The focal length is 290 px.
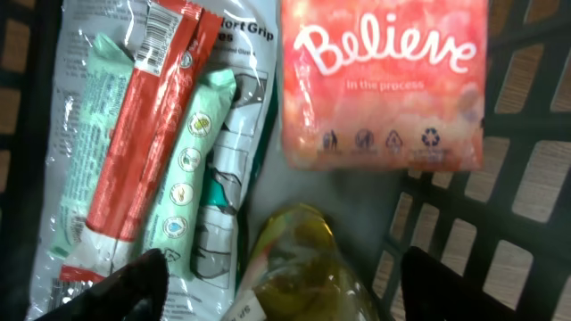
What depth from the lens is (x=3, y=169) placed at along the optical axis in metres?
0.165

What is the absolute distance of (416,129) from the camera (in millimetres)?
71

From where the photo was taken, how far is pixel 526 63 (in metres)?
0.108

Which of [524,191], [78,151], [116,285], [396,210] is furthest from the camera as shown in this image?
[396,210]

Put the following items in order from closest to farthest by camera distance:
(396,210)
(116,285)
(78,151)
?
(116,285), (78,151), (396,210)

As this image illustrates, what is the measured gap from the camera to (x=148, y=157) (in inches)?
5.58

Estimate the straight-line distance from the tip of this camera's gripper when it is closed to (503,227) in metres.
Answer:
0.078

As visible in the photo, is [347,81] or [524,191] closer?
[347,81]

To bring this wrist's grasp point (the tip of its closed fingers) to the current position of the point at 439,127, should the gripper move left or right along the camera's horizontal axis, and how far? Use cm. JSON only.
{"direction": "right", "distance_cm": 3.9}

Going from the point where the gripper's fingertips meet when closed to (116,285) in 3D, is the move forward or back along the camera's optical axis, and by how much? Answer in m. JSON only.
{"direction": "back", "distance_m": 0.029}

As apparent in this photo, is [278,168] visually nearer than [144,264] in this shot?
No

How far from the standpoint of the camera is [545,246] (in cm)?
8.6

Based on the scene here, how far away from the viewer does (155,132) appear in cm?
14.0

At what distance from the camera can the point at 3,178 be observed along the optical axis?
0.166 meters

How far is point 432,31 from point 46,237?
223 millimetres

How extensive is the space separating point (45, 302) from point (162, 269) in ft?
0.513

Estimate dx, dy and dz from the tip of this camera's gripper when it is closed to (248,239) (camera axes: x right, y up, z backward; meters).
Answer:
(-0.023, -0.015, -0.085)

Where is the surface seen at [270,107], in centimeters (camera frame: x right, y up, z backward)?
(-0.9, 3.1, -16.8)

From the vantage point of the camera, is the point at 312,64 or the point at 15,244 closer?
the point at 312,64

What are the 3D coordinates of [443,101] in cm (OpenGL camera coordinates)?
(3.8, 1.5, -7.0)

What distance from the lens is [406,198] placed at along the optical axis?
0.533ft

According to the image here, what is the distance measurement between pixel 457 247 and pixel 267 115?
4.46 inches

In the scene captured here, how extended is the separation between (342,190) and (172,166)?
3.83 inches

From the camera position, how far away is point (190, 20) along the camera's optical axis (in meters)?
0.137

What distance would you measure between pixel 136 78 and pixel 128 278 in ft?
0.327

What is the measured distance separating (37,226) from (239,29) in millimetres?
174

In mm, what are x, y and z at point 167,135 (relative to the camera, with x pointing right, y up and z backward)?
(-59, 13, -142)
